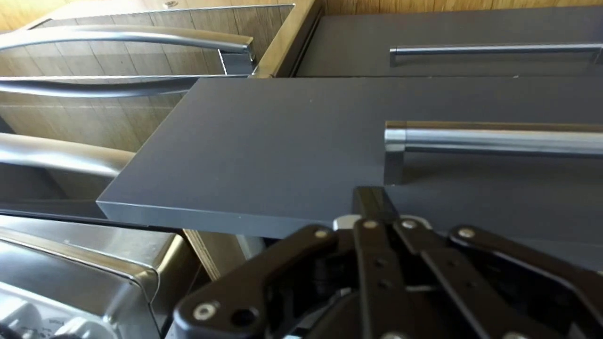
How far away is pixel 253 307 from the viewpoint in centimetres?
8.8

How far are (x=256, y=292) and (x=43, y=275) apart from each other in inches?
10.34

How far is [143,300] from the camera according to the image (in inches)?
10.34

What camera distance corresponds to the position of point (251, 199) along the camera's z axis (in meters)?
0.19

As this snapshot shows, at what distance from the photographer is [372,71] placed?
2.082 feet

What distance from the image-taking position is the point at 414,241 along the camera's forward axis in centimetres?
11.5

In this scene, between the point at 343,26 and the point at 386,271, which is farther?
the point at 343,26

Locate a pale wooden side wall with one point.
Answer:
[221, 249]

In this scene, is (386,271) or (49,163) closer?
(386,271)

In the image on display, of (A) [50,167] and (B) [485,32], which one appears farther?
(B) [485,32]

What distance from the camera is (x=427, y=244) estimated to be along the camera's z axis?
0.371 feet

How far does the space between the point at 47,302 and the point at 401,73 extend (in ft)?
1.91

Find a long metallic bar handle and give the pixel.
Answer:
(499,139)

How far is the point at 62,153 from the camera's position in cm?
35.2

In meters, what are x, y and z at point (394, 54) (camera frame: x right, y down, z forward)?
(0.166, -0.214, 0.634)

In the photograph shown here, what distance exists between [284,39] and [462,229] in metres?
0.60

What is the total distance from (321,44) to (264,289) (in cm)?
72.1

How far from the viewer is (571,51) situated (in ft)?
1.90

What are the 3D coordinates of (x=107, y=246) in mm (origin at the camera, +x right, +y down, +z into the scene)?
(-174, 66, 306)
